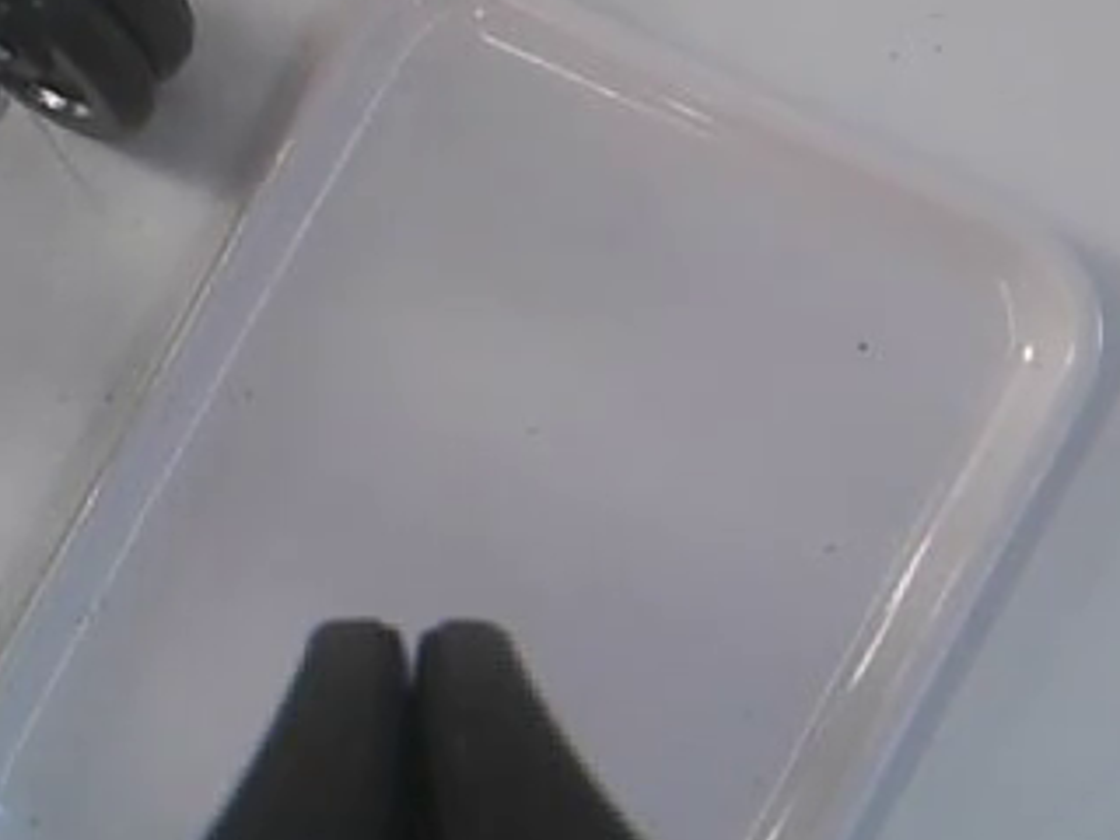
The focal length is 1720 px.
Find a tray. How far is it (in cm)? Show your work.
Pixel: (663, 334)
Opposite edges: (156, 375), (883, 774)
Apparent size = √((883 - 156)² + (774 - 375)²) = 829 px
Actual size ≈ 20.6 cm
Depth = focal length · actual size / apparent size = 1720 · 20.6 / 829 = 42.7 cm
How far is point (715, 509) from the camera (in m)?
0.422
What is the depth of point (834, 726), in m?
0.406
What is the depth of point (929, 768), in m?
0.400
